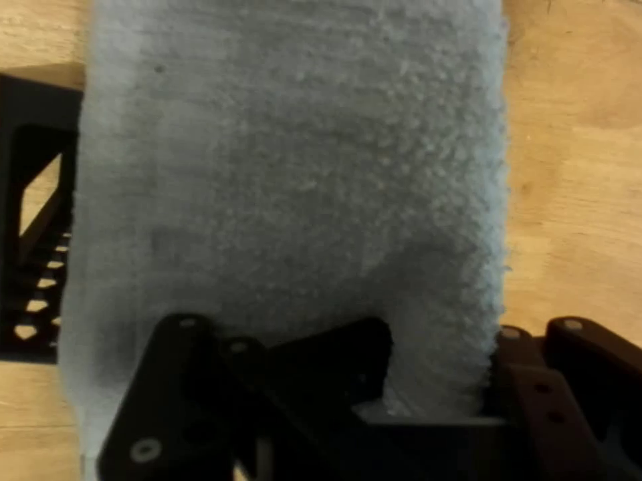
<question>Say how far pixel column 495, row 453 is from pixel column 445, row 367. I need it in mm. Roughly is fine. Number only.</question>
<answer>23</answer>
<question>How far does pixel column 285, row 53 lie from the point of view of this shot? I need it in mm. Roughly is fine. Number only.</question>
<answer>129</answer>
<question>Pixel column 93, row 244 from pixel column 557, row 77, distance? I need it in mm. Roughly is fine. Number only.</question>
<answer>292</answer>
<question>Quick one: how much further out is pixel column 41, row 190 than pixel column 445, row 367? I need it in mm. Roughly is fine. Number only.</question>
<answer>130</answer>
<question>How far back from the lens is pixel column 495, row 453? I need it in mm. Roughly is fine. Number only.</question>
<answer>87</answer>
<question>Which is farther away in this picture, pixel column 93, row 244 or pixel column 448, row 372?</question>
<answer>pixel column 93, row 244</answer>
